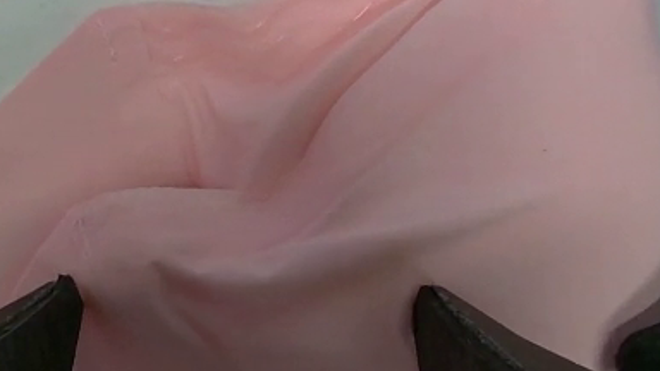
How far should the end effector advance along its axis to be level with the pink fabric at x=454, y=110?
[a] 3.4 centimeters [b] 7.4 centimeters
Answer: a
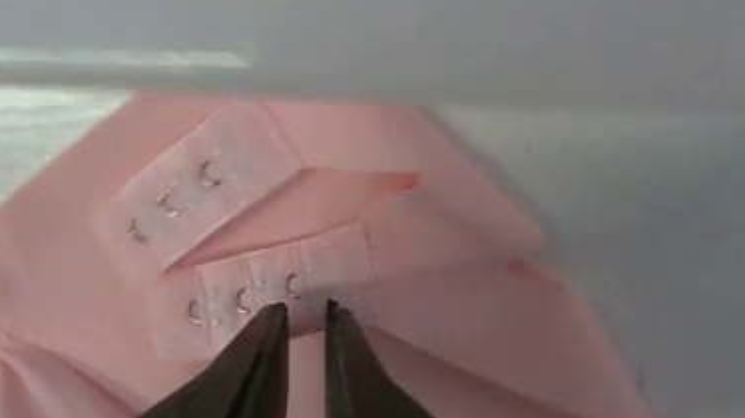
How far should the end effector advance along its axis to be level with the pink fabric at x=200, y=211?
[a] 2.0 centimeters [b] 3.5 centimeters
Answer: a
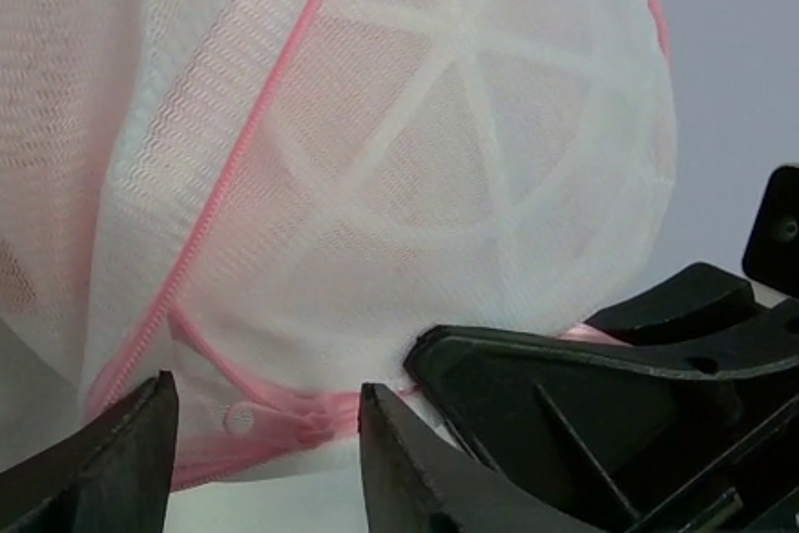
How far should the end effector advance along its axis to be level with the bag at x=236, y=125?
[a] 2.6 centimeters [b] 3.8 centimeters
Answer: a
